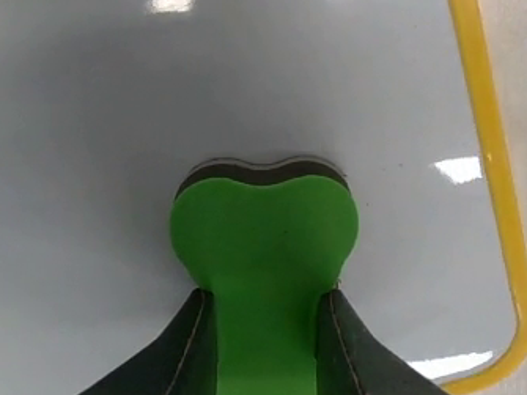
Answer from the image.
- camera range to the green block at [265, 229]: 129 millimeters
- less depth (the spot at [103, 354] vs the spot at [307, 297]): the spot at [307, 297]
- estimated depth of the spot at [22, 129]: 140 millimeters
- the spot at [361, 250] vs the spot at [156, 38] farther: the spot at [361, 250]
